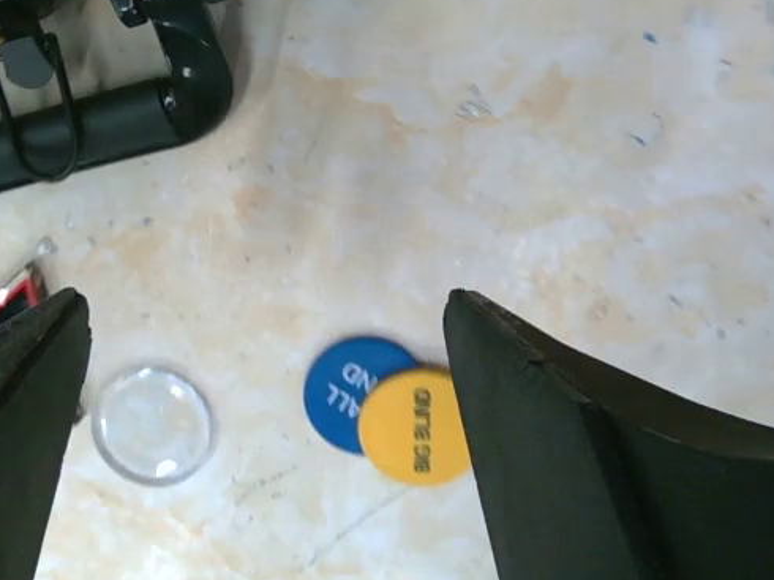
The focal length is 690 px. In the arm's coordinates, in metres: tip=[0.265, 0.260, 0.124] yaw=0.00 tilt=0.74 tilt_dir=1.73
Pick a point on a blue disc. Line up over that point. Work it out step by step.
Blue disc: pixel (365, 357)
Where the gripper would land: (317, 223)
Offset right in the image ≈ 0.019 m
Offset up in the image ≈ -0.051 m
Image right, in the arm's axes = (cos(yaw), sin(yaw)) = (cos(0.00), sin(0.00)) = (1.000, 0.000)
Image up, in the arm's axes = (-sin(yaw), cos(yaw)) = (0.000, 1.000)
Move = offset right × image right + offset up × image up = 0.019 × (1.000, 0.000) + (-0.051) × (0.000, 1.000) = (0.019, -0.051) m
Target = tip + move = (0.265, 0.260) + (0.019, -0.051) = (0.284, 0.209) m
Distance to move = √(0.019² + (-0.051)²) = 0.054 m
Lined up before the move (within 0.02 m)? 0.054 ≥ 0.02, so no
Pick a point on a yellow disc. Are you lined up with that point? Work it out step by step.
Yellow disc: pixel (413, 433)
Where the gripper would land: (317, 223)
Offset right in the image ≈ 0.038 m
Offset up in the image ≈ -0.079 m
Image right, in the arm's axes = (cos(yaw), sin(yaw)) = (cos(0.00), sin(0.00)) = (1.000, 0.000)
Image up, in the arm's axes = (-sin(yaw), cos(yaw)) = (0.000, 1.000)
Move = offset right × image right + offset up × image up = 0.038 × (1.000, 0.000) + (-0.079) × (0.000, 1.000) = (0.038, -0.079) m
Target = tip + move = (0.265, 0.260) + (0.038, -0.079) = (0.303, 0.181) m
Distance to move = √(0.038² + (-0.079)²) = 0.088 m
Lined up (within 0.02 m)? 0.088 ≥ 0.02, so no
